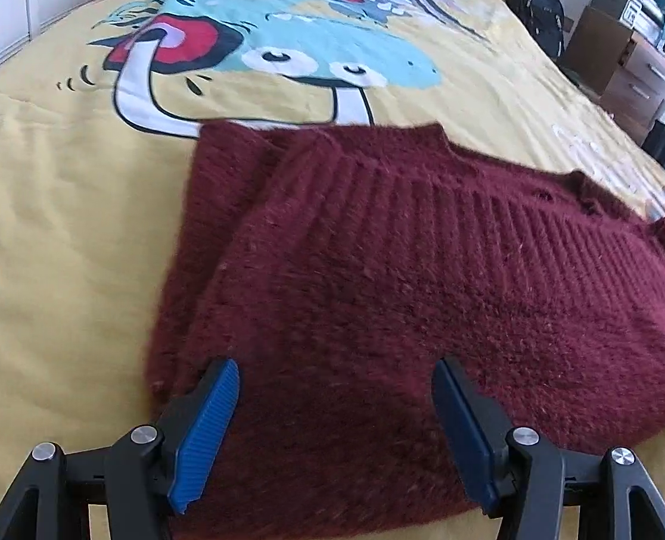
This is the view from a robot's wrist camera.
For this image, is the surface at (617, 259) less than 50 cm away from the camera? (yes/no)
Yes
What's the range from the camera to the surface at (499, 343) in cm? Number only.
16.2
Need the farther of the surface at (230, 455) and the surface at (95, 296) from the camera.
surface at (95, 296)
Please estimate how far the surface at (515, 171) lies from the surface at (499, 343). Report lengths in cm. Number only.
20.9
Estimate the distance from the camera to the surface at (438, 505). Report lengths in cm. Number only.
11.8
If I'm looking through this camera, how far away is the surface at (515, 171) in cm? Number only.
30.2
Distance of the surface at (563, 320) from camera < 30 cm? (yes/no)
Yes
